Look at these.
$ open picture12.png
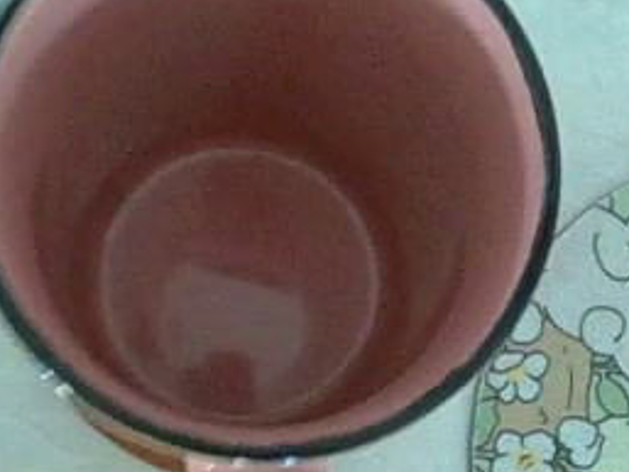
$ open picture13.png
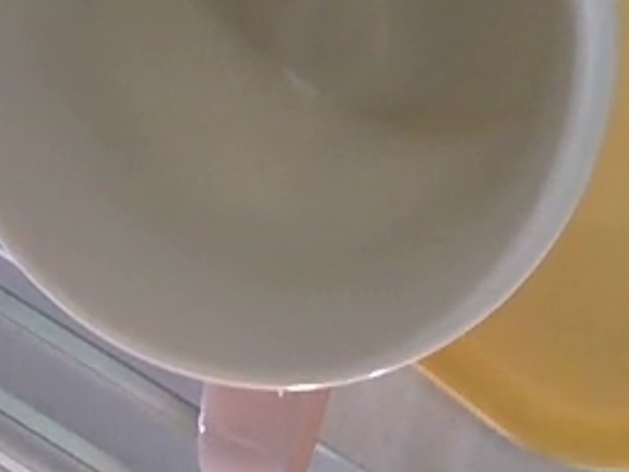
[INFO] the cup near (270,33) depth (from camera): 21.0 cm.
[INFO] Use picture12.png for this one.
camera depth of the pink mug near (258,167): 25.9 cm.
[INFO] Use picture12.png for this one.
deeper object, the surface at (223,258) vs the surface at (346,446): The surface at (223,258).
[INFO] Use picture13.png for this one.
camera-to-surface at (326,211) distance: 15.0 cm.
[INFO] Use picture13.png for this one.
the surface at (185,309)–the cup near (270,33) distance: 9.6 cm.
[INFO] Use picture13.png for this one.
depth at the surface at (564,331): 21.6 cm.
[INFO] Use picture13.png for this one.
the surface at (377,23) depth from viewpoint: 20.3 cm.
